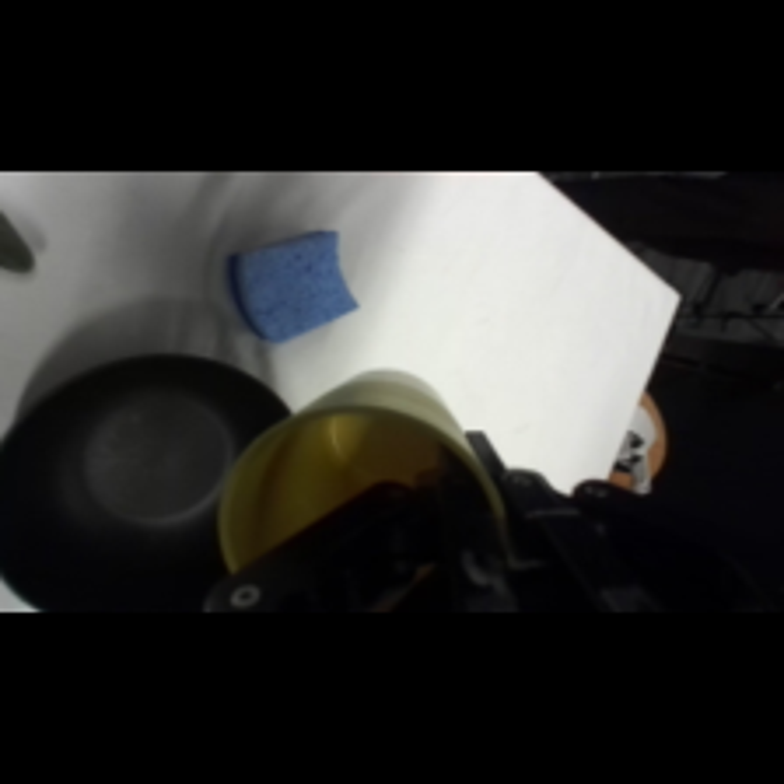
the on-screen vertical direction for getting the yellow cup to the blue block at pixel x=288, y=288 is up
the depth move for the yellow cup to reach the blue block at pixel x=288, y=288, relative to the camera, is farther
